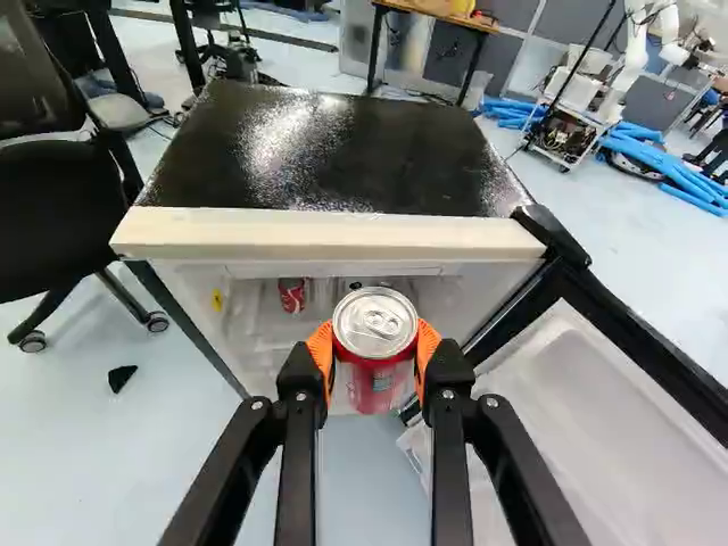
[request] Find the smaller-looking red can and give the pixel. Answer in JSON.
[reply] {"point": [292, 296]}
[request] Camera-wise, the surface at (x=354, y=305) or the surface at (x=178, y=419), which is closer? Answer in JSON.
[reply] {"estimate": "surface at (x=354, y=305)"}
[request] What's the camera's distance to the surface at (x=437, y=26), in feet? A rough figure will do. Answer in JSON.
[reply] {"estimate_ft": 8}
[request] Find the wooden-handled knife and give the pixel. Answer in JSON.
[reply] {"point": null}
